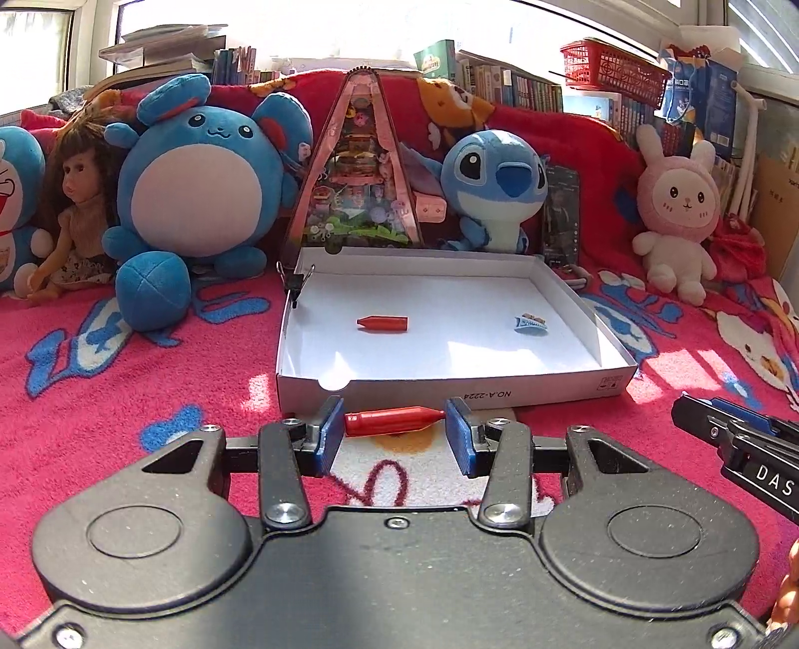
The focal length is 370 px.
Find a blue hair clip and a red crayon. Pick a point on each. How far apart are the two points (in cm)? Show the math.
Blue hair clip: at (531, 324), depth ≈ 36.9 cm
Red crayon: at (382, 324), depth ≈ 34.1 cm
Offset in the image plane ≈ 15.3 cm
Depth offset = 36.9 - 34.1 = 2.8 cm
Straight-line distance = √(offset in the image plane² + depth offset²) = √(15.3² + 2.8²) = 15.6 cm
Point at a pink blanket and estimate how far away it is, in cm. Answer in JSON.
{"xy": [125, 379], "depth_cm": 24.6}
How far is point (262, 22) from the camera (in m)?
0.53
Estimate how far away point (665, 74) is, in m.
0.47
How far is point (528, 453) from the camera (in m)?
0.08
